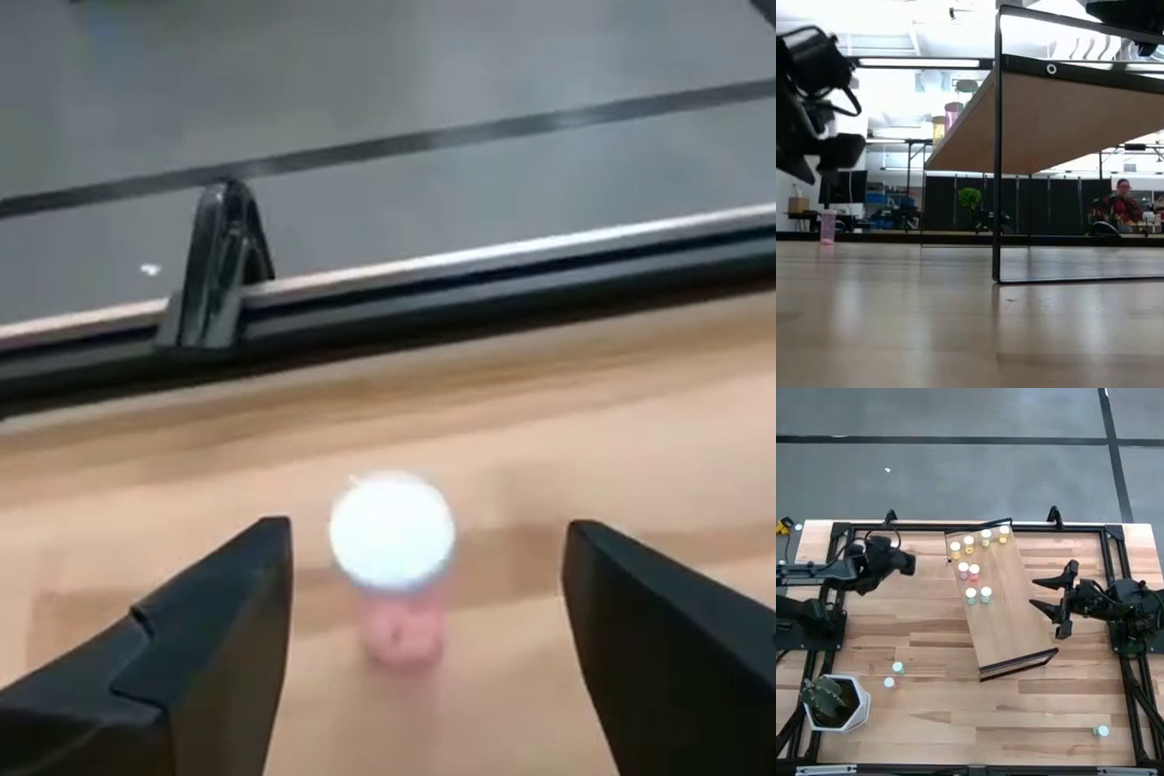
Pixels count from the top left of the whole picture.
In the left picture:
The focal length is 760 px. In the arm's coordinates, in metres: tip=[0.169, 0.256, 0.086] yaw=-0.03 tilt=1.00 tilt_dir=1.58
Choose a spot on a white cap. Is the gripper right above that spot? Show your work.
White cap: pixel (392, 560)
Going straight down, the gripper lands at: (442, 737)
Error right in the picture ≈ -0.009 m
Error up in the picture ≈ 0.018 m
Picture right, in the arm's axes = (cos(yaw), sin(yaw)) = (cos(-0.03), sin(-0.03)) = (1.000, -0.030)
Picture up, in the arm's axes = (-sin(yaw), cos(yaw)) = (0.030, 1.000)
Move = error right × picture right + error up × picture up = -0.009 × (1.000, -0.030) + 0.018 × (0.030, 1.000) = (-0.008, 0.018) m
Target = tip + move = (0.169, 0.256) + (-0.008, 0.018) = (0.161, 0.274) m
Distance to move = √((-0.008)² + 0.018²) = 0.01970 m
Lined up (within 0.02 m)? 0.01970 < 0.02, so yes
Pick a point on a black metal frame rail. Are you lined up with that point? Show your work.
Black metal frame rail: pixel (557, 253)
Going straight down, the gripper lands at: (442, 737)
Error right in the picture ≈ 0.048 m
Error up in the picture ≈ 0.156 m
Picture right, in the arm's axes = (cos(yaw), sin(yaw)) = (cos(-0.03), sin(-0.03)) = (1.000, -0.030)
Picture up, in the arm's axes = (-sin(yaw), cos(yaw)) = (0.030, 1.000)
Move = error right × picture right + error up × picture up = 0.048 × (1.000, -0.030) + 0.156 × (0.030, 1.000) = (0.053, 0.155) m
Target = tip + move = (0.169, 0.256) + (0.053, 0.155) = (0.222, 0.411) m
Distance to move = √(0.053² + 0.155²) = 0.164 m
Lined up (within 0.02 m)? 0.164 ≥ 0.02, so no
